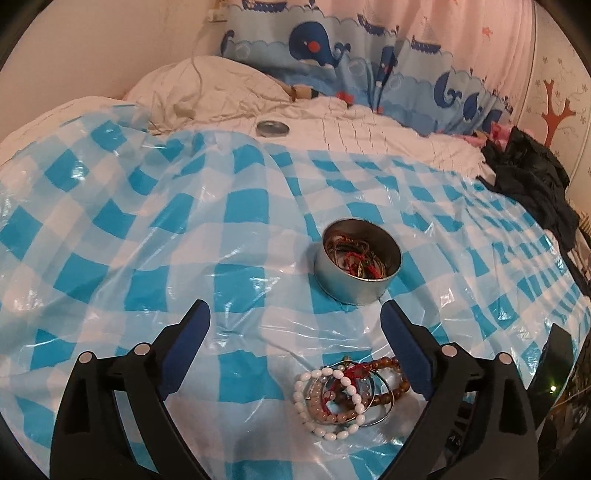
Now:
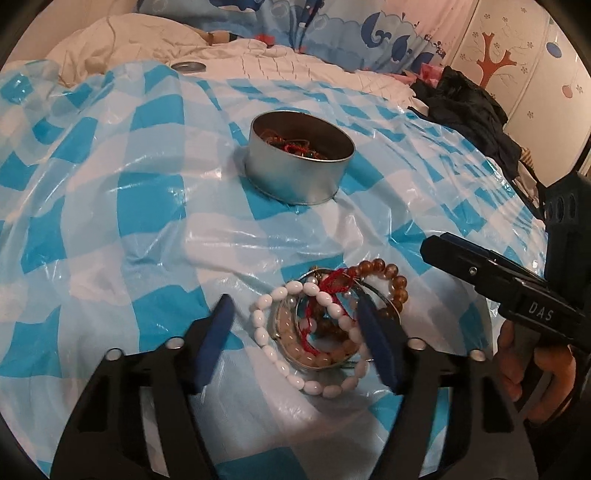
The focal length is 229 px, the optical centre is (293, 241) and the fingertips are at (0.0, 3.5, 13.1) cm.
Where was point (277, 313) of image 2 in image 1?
[312, 384]
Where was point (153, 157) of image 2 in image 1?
[243, 252]
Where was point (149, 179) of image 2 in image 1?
[238, 269]
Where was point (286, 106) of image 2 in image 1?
[356, 201]
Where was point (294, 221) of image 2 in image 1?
[342, 319]
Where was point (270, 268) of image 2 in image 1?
[316, 353]
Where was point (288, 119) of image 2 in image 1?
[354, 225]
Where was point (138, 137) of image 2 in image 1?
[231, 230]
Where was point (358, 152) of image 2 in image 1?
[410, 256]
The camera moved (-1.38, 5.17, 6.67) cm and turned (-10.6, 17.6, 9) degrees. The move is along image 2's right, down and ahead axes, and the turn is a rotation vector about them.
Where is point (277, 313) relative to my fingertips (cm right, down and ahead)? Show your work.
Match in image 1: (312, 384)
Lens distortion: too large to triangulate
Depth ≈ 12.5 cm
Right of the camera ≈ -0.9 cm
Down from the camera ≈ 4.1 cm
Offset = (right, down, depth) − fingertips = (-0.9, 4.1, 12.5) − (0.0, 3.5, 13.1) = (-0.9, 0.6, -0.6) cm
Is that point where the fingertips would close? yes
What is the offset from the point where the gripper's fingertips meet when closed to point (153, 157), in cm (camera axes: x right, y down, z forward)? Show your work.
Match in image 1: (243, 252)
Lens distortion: too large to triangulate
Depth ≈ 15.1 cm
Right of the camera ≈ -11.4 cm
Down from the camera ≈ -6.8 cm
Offset = (right, down, depth) − fingertips = (-11.4, -6.8, 15.1) − (0.0, 3.5, 13.1) = (-11.4, -10.3, 2.0) cm
Is that point where the fingertips would close? no
